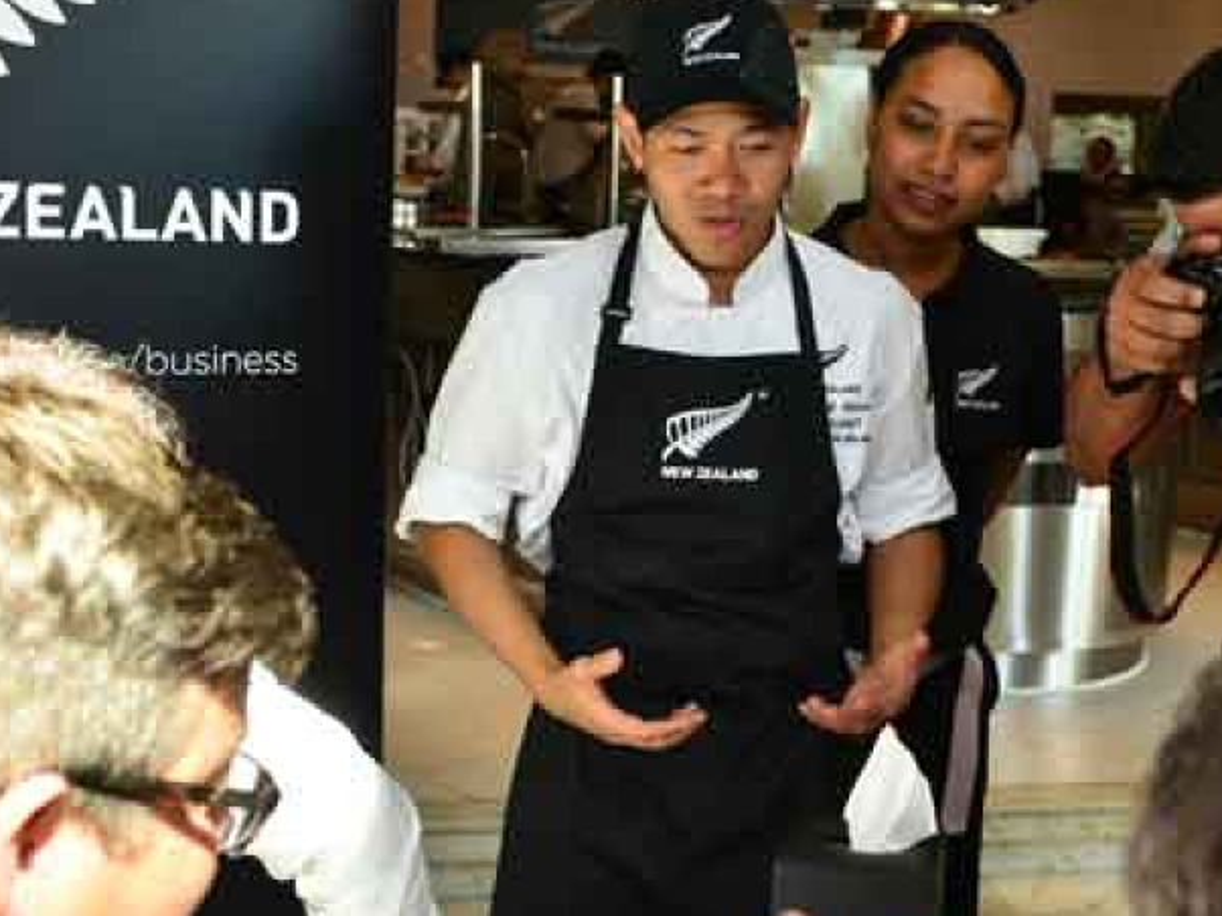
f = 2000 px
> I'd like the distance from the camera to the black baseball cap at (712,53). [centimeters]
190.7cm
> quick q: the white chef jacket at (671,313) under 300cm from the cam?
yes
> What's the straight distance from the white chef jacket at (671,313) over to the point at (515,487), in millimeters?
227mm
